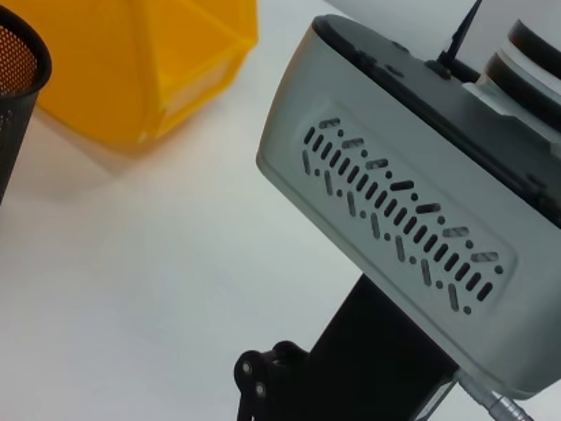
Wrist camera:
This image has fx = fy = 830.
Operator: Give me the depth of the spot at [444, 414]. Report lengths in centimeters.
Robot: 47.1 cm
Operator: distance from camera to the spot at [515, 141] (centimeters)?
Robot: 16.7 cm
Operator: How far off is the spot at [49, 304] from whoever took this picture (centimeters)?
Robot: 40.0 cm
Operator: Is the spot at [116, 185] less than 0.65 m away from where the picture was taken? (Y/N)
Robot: Y
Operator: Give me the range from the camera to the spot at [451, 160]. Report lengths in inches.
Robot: 5.6 in
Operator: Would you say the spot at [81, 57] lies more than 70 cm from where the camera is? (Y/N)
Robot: N
